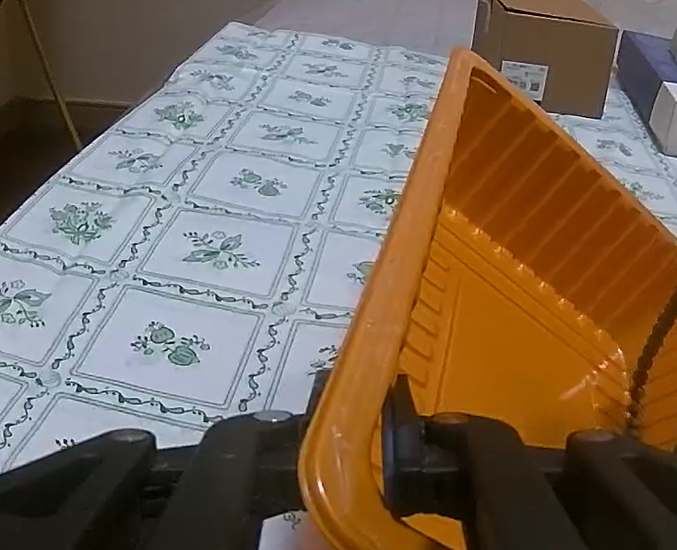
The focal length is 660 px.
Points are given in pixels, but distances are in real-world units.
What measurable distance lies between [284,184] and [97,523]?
1.365 feet

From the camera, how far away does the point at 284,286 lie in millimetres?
382

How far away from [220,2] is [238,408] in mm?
1376

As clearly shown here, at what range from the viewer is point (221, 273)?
38.5 centimetres

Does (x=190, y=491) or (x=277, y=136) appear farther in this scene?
(x=277, y=136)

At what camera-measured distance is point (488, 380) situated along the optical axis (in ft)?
0.879

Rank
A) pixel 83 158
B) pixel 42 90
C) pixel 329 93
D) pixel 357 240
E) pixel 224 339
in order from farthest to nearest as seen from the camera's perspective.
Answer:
pixel 42 90 → pixel 329 93 → pixel 83 158 → pixel 357 240 → pixel 224 339

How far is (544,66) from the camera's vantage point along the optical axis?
0.612 m

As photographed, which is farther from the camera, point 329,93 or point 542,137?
point 329,93

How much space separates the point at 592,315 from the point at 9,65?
5.430ft

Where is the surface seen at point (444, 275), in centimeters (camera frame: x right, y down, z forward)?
(4.7, 0.0, 29.5)

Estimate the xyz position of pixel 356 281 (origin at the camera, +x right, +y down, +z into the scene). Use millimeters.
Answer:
(11, 4, 388)

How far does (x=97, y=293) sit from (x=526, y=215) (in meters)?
0.240

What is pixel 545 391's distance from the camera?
11.36 inches

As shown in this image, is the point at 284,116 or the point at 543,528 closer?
the point at 543,528

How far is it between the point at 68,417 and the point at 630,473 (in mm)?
270

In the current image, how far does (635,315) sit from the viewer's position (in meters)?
0.346

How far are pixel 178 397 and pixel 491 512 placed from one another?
0.253 m

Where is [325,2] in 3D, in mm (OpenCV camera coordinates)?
(-22, -405, 927)

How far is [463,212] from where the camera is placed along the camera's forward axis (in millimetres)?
332

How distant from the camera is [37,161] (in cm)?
154.7

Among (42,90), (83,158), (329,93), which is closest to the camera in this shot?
(83,158)

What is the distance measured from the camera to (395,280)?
0.475 feet
